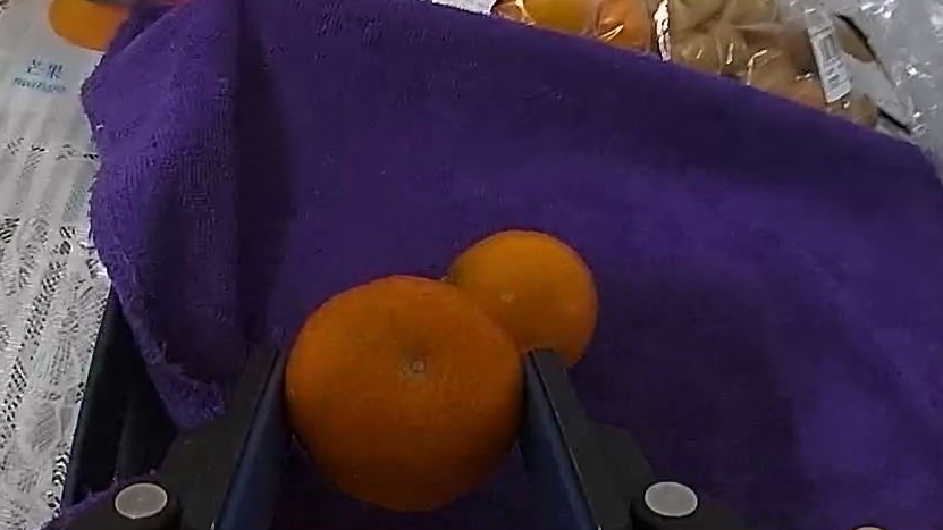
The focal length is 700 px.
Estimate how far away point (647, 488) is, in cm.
7.8
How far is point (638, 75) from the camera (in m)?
0.20
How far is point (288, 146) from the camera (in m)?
0.18
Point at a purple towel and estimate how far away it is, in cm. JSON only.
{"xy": [801, 301], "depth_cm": 19.6}
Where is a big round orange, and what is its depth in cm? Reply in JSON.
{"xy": [404, 383], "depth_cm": 10.2}
